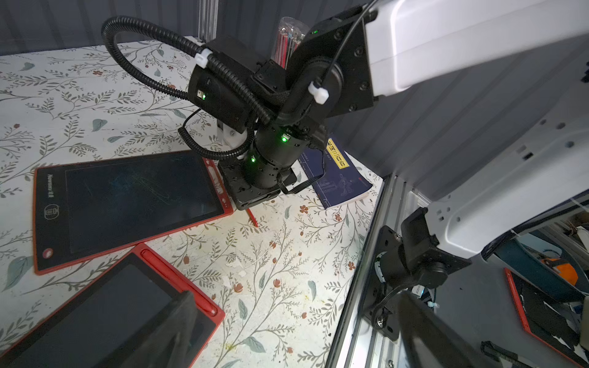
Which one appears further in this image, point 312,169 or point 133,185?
point 312,169

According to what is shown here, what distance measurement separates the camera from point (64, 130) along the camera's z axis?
0.321 metres

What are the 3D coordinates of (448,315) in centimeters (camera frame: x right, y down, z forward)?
(29.2, 23.6, 39.3)

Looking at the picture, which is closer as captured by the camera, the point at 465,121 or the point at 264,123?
the point at 264,123

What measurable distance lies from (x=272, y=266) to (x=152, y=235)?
0.570 feet

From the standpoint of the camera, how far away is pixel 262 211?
0.372 m

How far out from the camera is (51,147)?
11.86 inches

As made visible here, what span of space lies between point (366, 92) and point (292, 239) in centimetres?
27.1

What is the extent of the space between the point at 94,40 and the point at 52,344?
566 millimetres

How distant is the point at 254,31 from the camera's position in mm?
610

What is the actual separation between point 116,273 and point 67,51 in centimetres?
45.6

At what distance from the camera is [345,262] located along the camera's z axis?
0.377 meters

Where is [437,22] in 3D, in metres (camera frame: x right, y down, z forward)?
(0.083, -0.087, 0.120)

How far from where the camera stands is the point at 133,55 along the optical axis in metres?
0.479

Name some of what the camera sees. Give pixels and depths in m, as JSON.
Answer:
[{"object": "stylus", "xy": [252, 218], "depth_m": 0.353}, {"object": "tablet", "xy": [127, 204], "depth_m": 0.294}]

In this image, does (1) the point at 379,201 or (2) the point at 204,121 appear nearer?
(2) the point at 204,121

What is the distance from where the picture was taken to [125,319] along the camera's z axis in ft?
0.739

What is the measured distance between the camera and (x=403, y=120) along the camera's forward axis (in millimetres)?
527
